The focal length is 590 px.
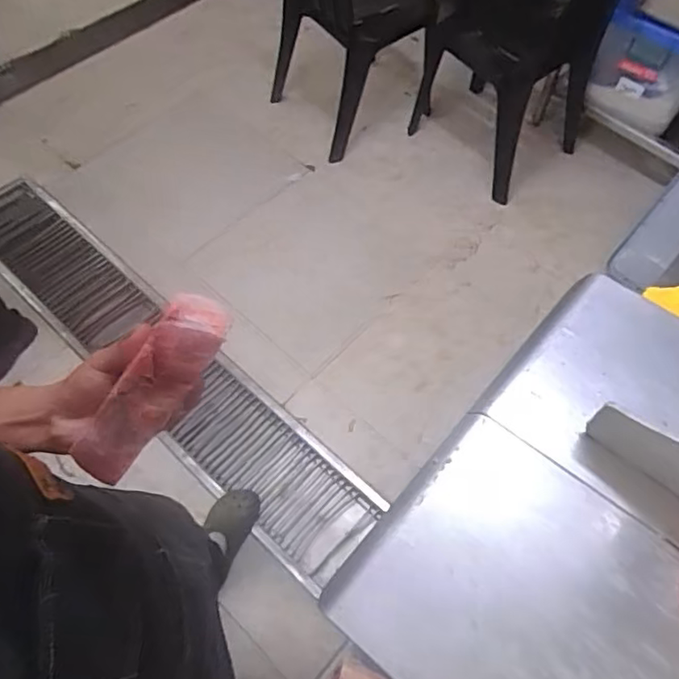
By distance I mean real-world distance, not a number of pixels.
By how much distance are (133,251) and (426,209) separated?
114.0cm

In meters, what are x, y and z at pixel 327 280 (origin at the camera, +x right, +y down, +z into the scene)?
(-0.042, -0.215, 2.151)

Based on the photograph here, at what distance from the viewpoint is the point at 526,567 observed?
0.406 meters

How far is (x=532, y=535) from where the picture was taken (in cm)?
41.9

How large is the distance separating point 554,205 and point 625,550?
2.133 metres

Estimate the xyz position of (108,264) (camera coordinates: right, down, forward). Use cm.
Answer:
(-85.7, -27.7, 220.1)

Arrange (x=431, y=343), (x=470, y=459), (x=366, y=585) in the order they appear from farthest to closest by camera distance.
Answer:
(x=431, y=343)
(x=470, y=459)
(x=366, y=585)

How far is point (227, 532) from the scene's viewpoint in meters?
1.527

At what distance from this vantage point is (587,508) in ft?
1.410

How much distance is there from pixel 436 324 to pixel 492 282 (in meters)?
0.308

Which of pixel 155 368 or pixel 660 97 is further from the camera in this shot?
pixel 660 97

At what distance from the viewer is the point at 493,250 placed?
2260 millimetres

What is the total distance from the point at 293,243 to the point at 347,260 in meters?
0.230

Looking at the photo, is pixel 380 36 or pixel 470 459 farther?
pixel 380 36

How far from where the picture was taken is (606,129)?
2.519 m

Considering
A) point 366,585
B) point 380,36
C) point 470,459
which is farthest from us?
point 380,36

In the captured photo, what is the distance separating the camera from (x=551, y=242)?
2279mm

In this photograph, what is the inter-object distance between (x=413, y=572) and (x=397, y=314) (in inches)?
65.47

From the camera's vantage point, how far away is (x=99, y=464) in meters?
0.375

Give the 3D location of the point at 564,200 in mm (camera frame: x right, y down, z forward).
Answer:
(887, -547, 2334)

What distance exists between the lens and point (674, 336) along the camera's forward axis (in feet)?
1.686

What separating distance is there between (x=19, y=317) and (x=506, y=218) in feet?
5.886
